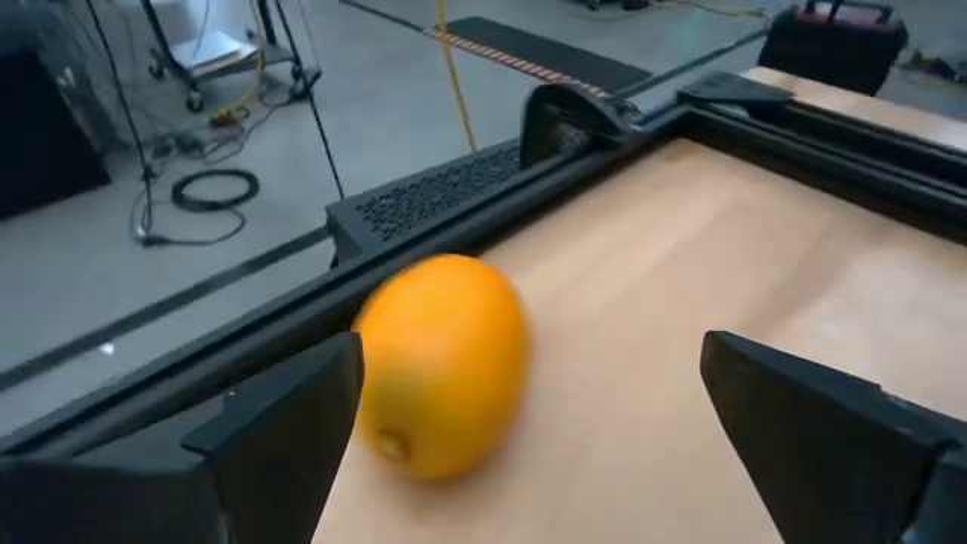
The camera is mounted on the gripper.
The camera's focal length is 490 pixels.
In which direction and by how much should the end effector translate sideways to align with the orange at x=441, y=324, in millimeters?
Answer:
left 23
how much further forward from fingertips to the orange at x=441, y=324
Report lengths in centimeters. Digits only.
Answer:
3.2
